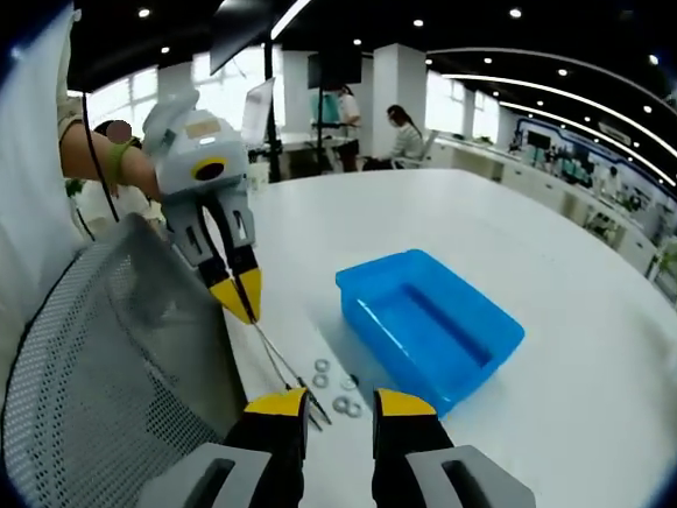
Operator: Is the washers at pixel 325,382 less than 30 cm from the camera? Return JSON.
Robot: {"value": true}
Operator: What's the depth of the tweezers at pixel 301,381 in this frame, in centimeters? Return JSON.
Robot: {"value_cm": 20}
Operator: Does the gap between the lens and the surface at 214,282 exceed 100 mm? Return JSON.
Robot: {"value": true}
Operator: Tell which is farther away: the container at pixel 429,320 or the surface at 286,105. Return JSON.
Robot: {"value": "surface at 286,105"}
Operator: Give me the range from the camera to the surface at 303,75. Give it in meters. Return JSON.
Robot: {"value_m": 3.38}
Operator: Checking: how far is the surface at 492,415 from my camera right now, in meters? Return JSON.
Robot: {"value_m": 0.15}
